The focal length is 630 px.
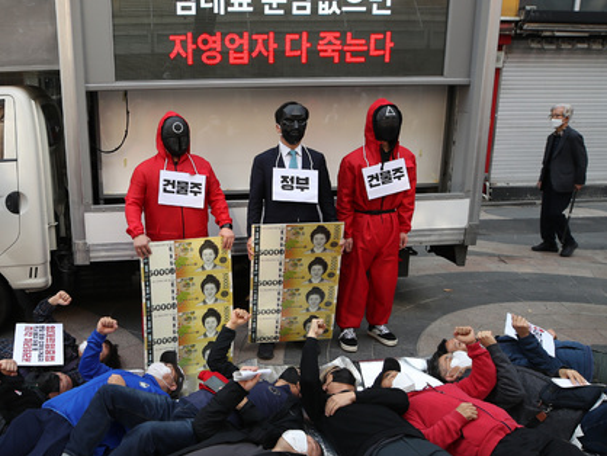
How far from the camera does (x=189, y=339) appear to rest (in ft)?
16.4

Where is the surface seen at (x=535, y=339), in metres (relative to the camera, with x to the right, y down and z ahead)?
(1.53, 0.74, 4.19)

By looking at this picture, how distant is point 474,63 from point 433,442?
3.29 metres

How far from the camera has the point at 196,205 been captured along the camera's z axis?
198 inches

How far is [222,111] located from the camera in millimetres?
5461

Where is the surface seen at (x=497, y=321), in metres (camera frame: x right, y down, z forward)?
(1.91, 0.93, 6.26)

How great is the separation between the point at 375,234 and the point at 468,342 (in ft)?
5.57

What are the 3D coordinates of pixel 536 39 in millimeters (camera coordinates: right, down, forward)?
(4450, -3580, 12439)

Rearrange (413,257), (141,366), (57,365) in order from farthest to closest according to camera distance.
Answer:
(413,257) > (141,366) > (57,365)

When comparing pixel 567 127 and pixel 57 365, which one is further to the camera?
pixel 567 127

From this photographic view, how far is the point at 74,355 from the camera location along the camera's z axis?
4427 mm

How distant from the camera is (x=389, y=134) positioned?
16.9 feet

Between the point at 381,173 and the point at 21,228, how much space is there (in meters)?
3.12

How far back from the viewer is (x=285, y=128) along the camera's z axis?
5.05m

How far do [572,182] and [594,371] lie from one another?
4.94m

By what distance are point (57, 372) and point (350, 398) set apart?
75.5 inches

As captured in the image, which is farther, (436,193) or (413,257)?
(413,257)

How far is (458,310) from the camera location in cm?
658

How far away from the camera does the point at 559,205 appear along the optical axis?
29.4ft

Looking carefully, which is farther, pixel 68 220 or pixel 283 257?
pixel 68 220

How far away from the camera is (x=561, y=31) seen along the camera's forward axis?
1229 centimetres

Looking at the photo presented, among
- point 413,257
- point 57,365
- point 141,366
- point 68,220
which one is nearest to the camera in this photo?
point 57,365

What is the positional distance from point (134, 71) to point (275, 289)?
2.06m
